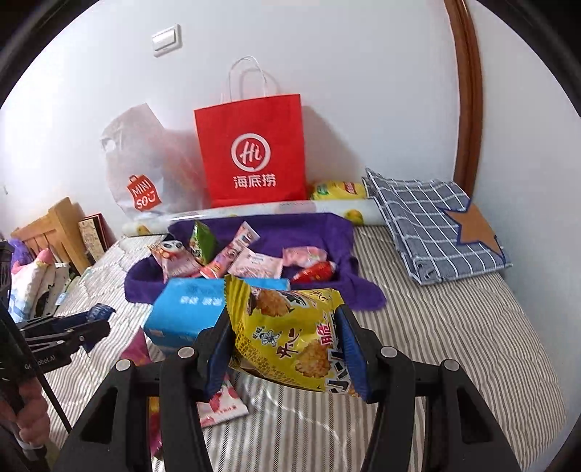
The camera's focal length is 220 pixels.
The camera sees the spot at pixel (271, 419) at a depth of 6.4 in.
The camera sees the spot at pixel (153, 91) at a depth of 16.1 in.
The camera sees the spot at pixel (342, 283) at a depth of 10.2 in.
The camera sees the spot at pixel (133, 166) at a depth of 15.6 in.
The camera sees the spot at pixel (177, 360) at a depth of 2.7 in.
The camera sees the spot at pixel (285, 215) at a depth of 16.9 in.
